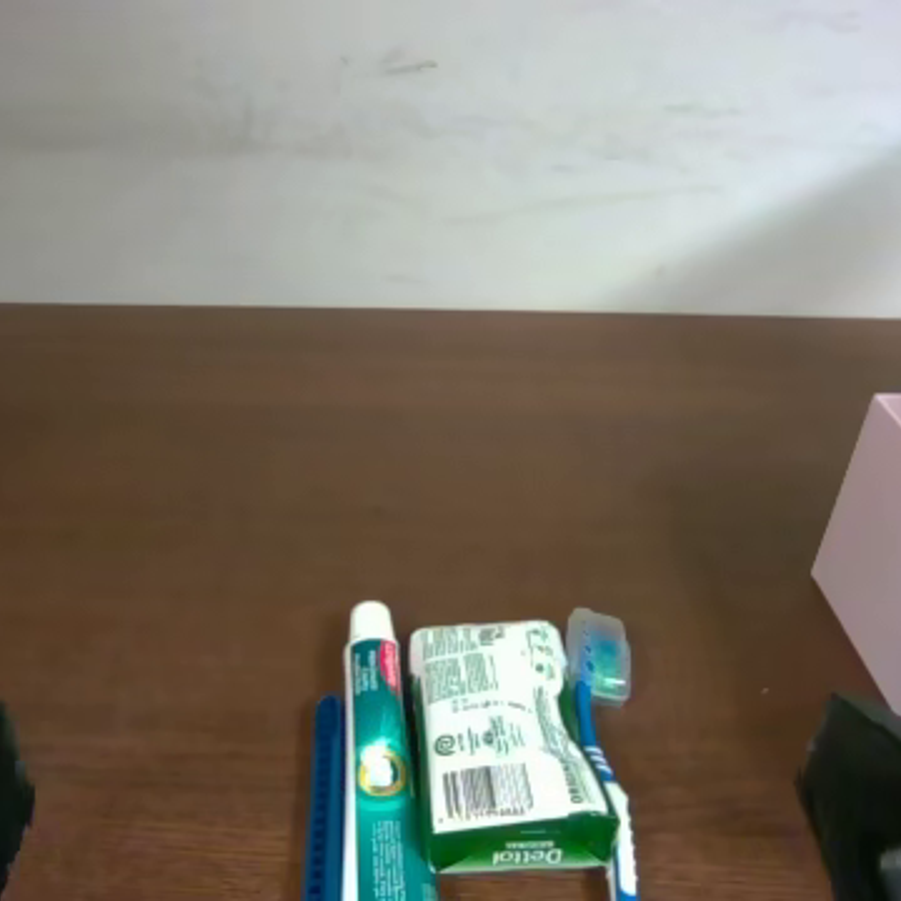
Q: Between the claim that the toothpaste tube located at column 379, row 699 is further left than the green packet located at column 516, row 814 and the claim that the green packet located at column 516, row 814 is further left than the toothpaste tube, which is correct, the first claim or the second claim?
A: the first claim
Q: If I want a cropped picture showing the toothpaste tube without the green packet located at column 516, row 814, should I cut from the right or left side?
A: right
